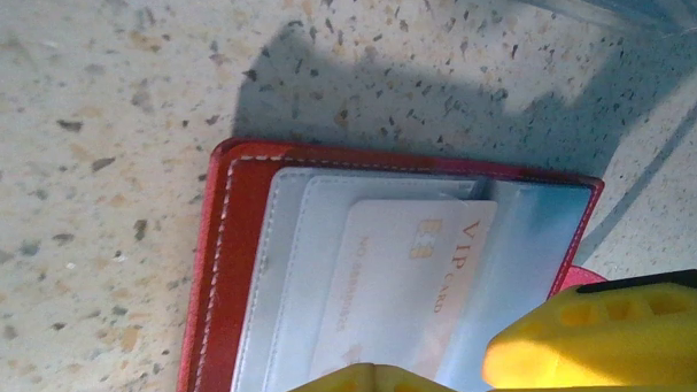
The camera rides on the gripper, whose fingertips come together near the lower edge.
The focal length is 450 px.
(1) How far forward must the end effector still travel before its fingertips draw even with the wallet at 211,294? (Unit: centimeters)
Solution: 0.7 cm
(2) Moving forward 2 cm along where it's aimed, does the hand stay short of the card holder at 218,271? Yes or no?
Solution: no
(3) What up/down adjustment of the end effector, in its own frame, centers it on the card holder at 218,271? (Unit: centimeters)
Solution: up: 2.3 cm
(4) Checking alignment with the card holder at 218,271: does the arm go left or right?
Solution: left
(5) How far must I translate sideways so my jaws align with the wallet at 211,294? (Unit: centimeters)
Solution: left: 3.3 cm
